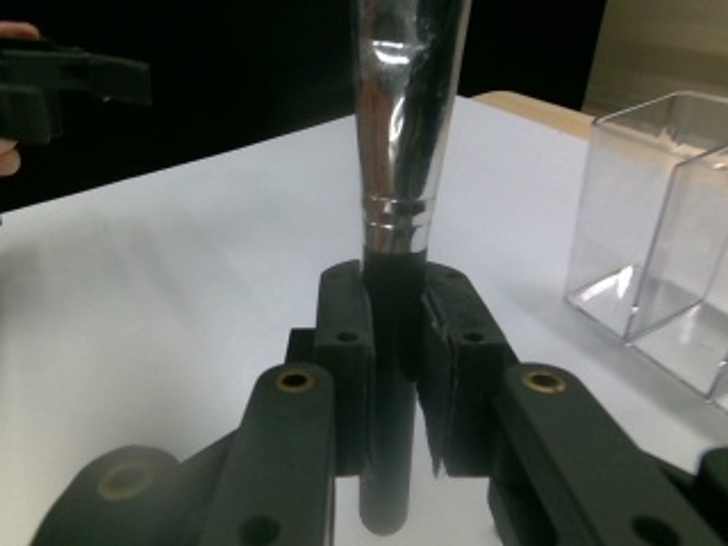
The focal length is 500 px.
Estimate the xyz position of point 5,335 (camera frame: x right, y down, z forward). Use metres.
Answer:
(-0.224, 0.039, 0.299)

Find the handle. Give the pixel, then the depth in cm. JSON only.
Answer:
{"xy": [392, 331], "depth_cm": 8.6}

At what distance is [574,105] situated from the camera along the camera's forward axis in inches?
50.40

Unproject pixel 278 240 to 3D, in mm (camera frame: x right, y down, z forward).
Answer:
(-62, -24, 358)

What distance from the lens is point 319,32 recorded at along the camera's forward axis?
847 mm

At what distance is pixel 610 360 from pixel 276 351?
0.548 feet

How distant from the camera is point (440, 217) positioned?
36.0 cm

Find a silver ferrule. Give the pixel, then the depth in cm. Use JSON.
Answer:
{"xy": [401, 112], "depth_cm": 6.8}

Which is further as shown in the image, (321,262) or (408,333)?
(321,262)

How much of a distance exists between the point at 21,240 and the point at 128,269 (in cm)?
13.1

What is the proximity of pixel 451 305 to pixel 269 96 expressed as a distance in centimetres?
85.8

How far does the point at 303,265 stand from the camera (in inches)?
12.92

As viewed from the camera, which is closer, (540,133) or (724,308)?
(724,308)

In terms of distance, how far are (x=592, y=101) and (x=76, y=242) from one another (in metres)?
1.620

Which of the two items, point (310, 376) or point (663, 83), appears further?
point (663, 83)

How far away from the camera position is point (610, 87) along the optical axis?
151.5 cm

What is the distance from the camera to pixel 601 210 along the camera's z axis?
0.230 m

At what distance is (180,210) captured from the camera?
41.1 cm

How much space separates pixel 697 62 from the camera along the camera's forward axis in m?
1.294
